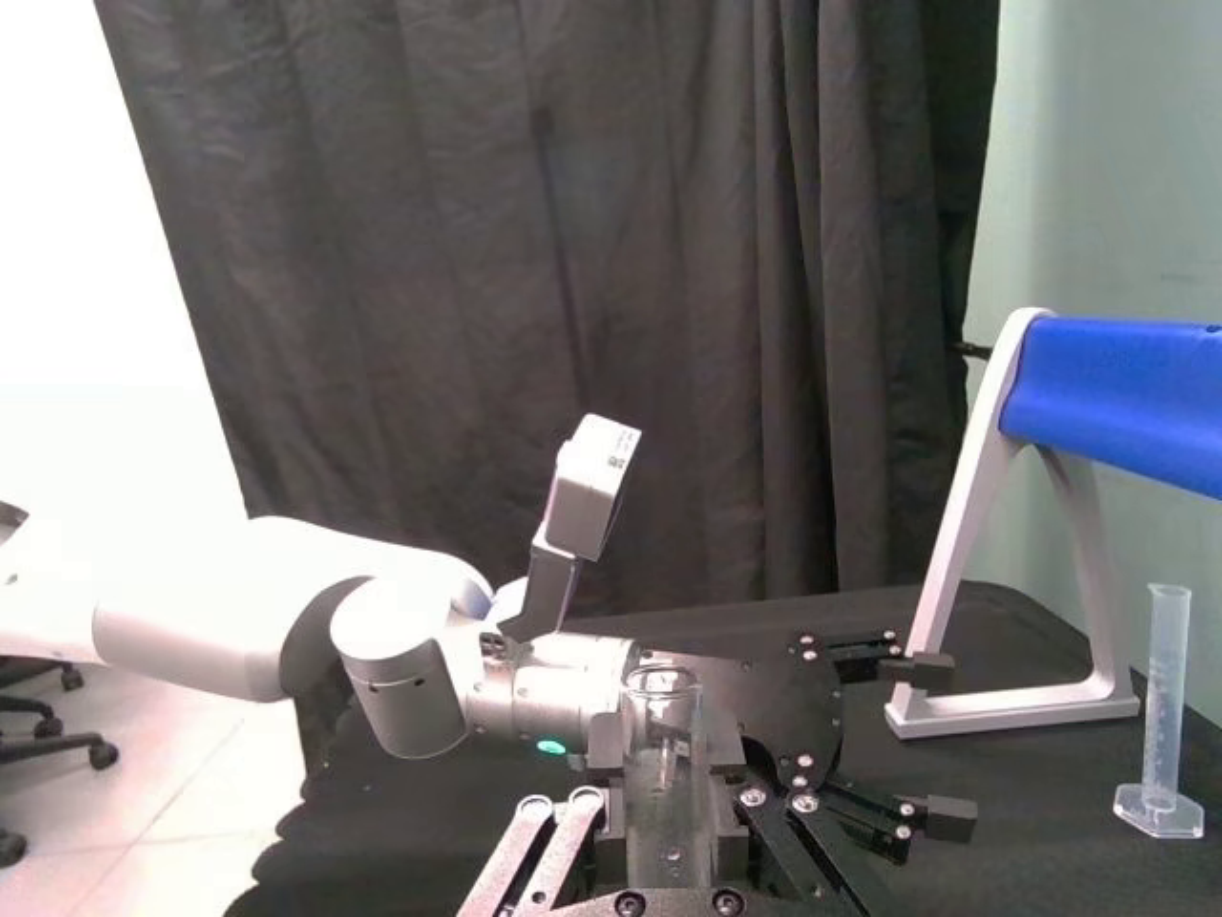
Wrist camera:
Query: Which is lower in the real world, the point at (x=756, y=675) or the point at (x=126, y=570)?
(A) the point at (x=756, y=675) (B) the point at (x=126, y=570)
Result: (A)
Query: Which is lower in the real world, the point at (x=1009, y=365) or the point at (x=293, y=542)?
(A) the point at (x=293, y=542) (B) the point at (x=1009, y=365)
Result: (A)
